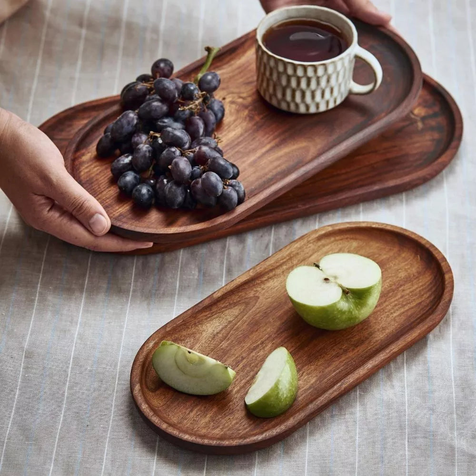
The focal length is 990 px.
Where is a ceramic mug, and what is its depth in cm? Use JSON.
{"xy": [311, 75], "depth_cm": 87.8}
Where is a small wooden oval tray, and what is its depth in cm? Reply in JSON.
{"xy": [258, 138], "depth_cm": 89.6}
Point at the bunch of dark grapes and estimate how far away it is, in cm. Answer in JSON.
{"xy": [172, 141], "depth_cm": 83.6}
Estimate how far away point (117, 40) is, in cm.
107.0
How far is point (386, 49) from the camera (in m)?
0.968
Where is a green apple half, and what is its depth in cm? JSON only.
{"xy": [335, 290], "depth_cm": 77.7}
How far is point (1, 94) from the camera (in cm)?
101.6
